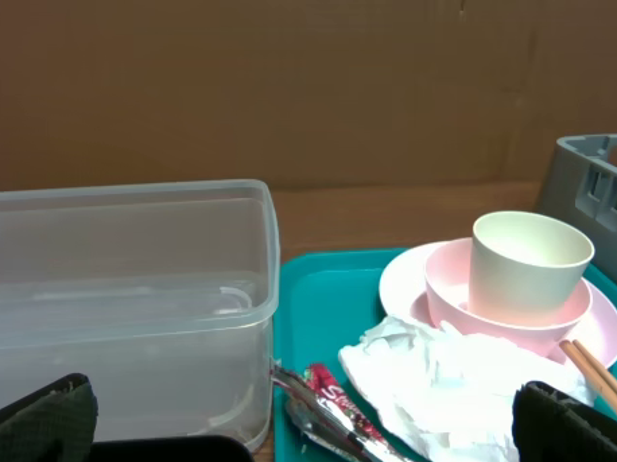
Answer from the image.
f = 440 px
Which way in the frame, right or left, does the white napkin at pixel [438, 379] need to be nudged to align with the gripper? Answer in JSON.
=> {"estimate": "left"}
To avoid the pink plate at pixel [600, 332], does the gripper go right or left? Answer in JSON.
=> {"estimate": "left"}
